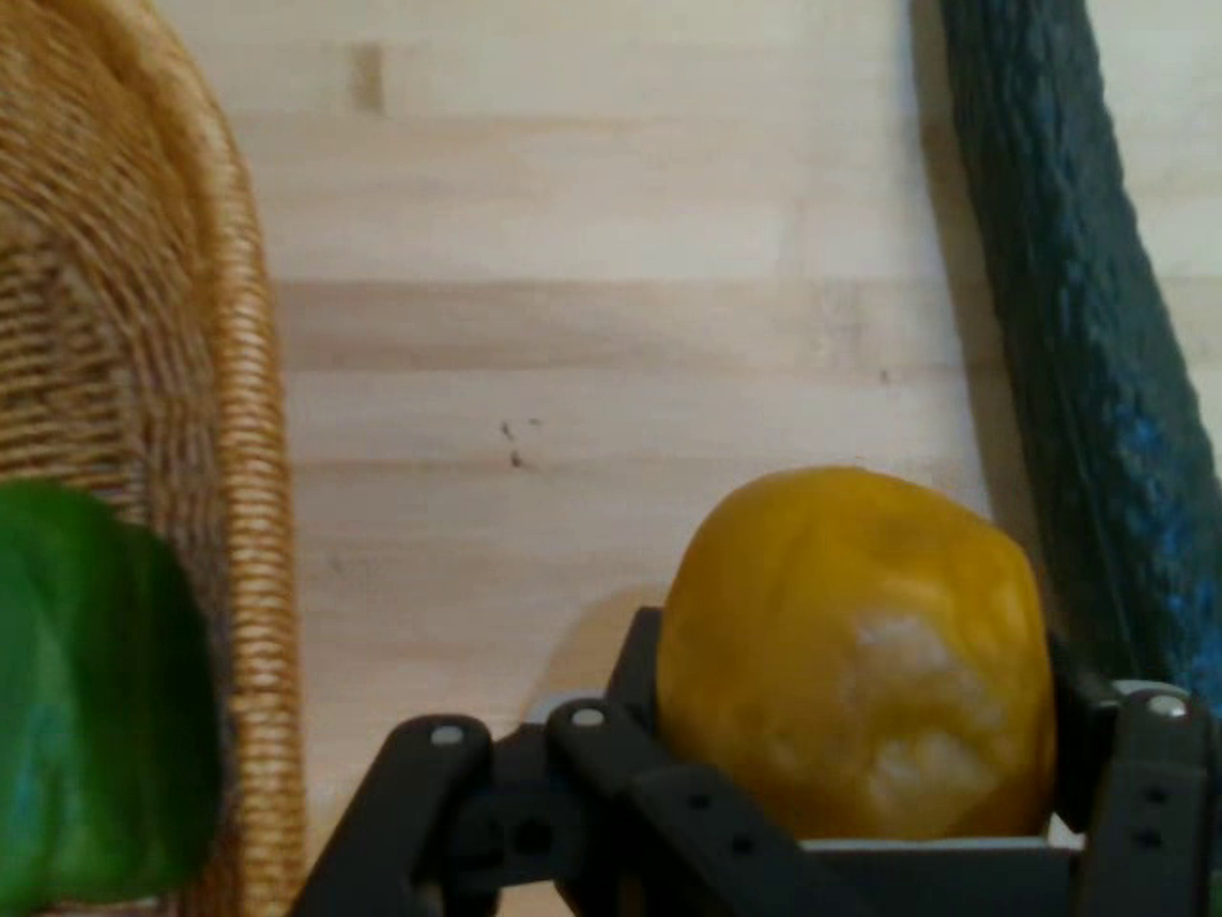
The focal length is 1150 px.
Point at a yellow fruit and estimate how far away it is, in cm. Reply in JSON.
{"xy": [854, 650], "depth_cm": 13.5}
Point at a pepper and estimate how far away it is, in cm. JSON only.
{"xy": [107, 692], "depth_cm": 21.2}
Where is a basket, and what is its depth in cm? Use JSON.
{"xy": [142, 400], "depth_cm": 27.7}
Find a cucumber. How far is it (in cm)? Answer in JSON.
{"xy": [1117, 453], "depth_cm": 26.4}
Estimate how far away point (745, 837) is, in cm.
10.4
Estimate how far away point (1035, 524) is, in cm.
28.5
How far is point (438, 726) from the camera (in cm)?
13.5
